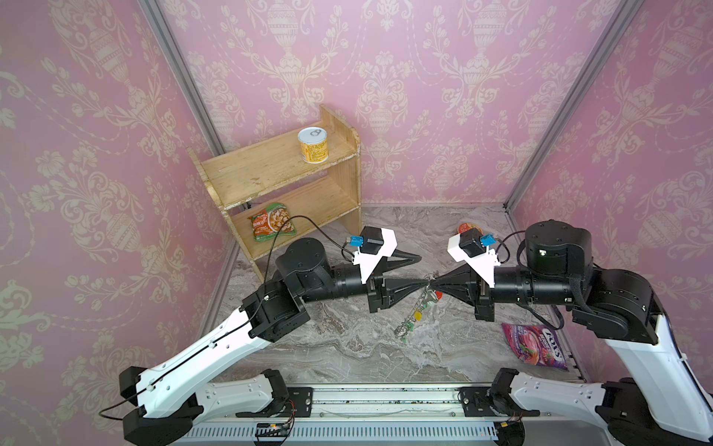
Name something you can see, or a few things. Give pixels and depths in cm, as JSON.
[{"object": "wooden two-tier shelf", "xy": [275, 192], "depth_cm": 68.9}]
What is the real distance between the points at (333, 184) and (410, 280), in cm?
65.5
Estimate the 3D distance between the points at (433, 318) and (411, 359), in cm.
15.2
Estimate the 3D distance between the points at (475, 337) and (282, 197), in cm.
78.7
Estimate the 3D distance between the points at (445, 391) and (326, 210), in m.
0.646
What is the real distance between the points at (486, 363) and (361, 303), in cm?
41.7
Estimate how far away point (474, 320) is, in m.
0.897
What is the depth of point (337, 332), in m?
0.873
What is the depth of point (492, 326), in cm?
88.4
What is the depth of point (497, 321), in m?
0.892
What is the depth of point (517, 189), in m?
1.181
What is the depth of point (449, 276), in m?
0.473
